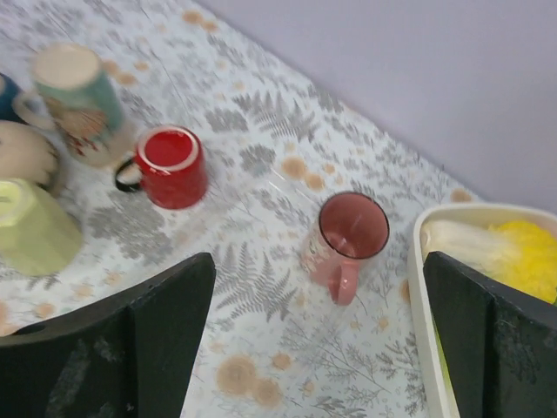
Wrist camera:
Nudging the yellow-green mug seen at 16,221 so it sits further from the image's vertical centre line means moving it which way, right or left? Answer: Left
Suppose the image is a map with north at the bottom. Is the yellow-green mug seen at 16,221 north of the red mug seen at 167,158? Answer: Yes
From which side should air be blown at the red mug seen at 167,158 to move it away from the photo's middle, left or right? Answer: Right
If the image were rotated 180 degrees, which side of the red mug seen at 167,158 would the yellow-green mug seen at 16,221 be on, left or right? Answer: Right
